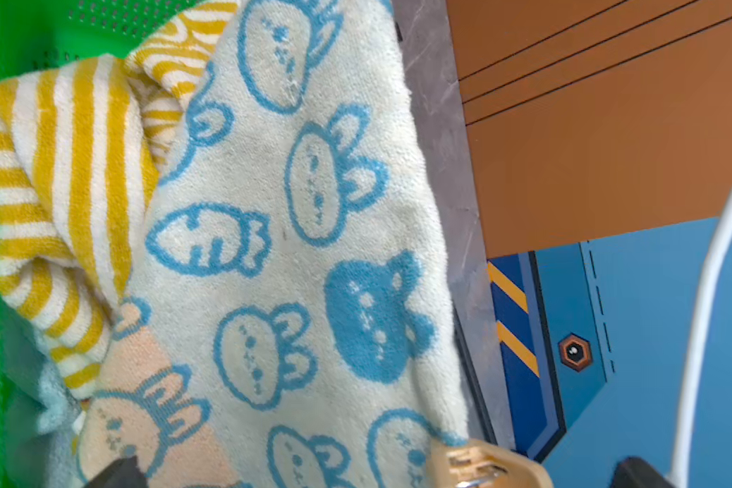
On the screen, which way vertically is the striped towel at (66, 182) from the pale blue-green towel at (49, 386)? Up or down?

Up

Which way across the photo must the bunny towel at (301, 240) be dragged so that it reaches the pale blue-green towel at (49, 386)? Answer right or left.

Left

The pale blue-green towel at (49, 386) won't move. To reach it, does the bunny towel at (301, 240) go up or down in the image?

Down

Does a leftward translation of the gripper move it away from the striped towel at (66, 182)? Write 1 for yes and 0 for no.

0

